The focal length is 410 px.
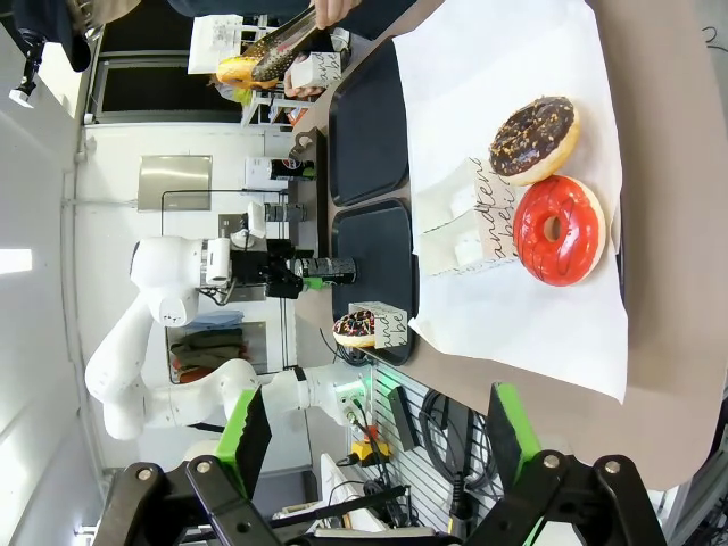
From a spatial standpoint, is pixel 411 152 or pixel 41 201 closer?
pixel 411 152

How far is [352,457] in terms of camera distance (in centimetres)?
112.6

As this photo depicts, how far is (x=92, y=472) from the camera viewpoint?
3.348 meters

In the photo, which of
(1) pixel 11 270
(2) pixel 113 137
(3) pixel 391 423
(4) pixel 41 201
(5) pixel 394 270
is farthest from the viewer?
(2) pixel 113 137

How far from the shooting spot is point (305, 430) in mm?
4287

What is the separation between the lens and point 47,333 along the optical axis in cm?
285.5

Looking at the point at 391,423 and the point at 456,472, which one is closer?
the point at 456,472

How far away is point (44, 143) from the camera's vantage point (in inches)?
105.90

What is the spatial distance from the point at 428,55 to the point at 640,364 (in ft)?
1.405

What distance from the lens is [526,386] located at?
0.402 metres

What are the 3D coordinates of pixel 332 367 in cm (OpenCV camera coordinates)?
(-9.1, 24.7, 115.1)

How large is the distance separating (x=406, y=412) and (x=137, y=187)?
3856 mm

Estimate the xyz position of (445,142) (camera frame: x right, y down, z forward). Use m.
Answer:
(0.094, -0.162, 0.459)

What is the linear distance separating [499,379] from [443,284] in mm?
131

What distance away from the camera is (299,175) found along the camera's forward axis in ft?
3.223

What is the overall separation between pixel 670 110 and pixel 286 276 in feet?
2.052

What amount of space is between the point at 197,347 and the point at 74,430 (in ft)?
5.331

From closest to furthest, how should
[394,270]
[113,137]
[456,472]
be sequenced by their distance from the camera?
[394,270] < [456,472] < [113,137]

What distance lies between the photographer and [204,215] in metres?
3.979

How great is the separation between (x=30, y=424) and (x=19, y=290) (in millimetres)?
1079

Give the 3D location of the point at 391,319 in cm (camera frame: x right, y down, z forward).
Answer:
(4.1, 5.8, 62.8)

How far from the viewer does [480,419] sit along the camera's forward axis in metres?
0.692

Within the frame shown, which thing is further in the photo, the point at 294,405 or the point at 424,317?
the point at 294,405
